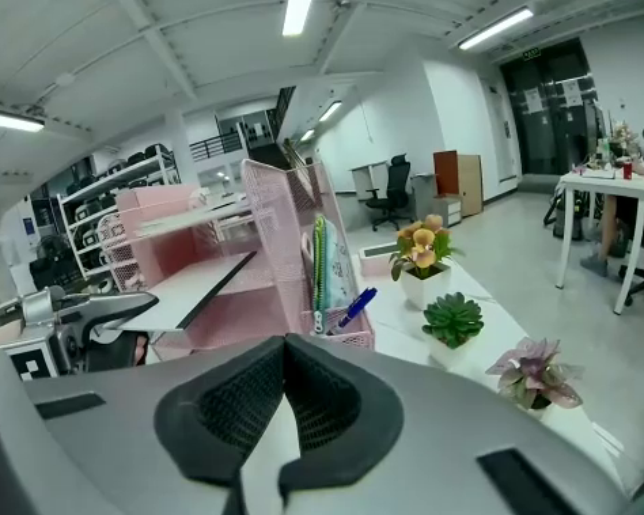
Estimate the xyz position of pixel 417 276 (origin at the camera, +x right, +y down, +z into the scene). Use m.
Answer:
(0.153, 0.032, 0.324)

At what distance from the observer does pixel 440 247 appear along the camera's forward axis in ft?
1.049

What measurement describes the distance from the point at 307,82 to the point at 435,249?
3.564 meters

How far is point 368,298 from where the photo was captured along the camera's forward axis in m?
0.254

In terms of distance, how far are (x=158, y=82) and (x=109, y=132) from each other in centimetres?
131.1

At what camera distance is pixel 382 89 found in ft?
9.637

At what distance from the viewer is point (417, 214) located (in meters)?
3.014

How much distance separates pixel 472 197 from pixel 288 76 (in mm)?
3251

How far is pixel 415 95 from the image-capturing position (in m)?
2.491

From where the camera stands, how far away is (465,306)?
0.225 m

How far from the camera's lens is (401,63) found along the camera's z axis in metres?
2.334

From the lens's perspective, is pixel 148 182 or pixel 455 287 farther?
pixel 148 182

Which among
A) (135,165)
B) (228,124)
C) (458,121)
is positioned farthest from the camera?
(228,124)

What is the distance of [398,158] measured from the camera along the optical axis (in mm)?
2938

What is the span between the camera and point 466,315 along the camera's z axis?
0.709 ft

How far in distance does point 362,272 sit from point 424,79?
131.23 inches

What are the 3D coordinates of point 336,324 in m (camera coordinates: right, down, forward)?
(0.020, 0.089, 0.275)

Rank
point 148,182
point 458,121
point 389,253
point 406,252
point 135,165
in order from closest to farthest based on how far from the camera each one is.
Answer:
point 406,252, point 389,253, point 135,165, point 148,182, point 458,121

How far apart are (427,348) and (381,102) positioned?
165.07 inches

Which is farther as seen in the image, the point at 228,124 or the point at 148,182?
the point at 228,124

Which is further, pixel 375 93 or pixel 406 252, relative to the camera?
pixel 375 93

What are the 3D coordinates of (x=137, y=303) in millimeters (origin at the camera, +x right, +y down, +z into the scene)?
(-191, 56, 165)

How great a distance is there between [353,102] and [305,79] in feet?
5.450
